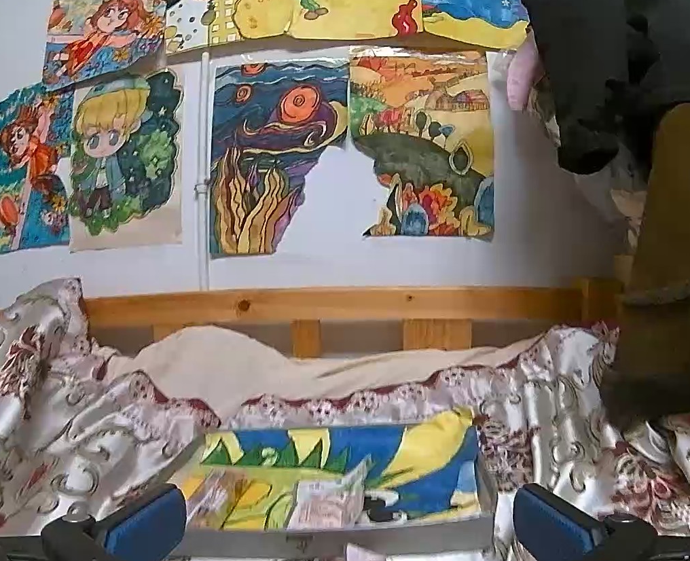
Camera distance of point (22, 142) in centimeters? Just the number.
95.2
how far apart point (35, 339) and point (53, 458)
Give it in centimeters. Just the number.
20.1
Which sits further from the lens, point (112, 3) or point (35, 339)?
point (112, 3)
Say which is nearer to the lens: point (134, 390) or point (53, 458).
point (53, 458)
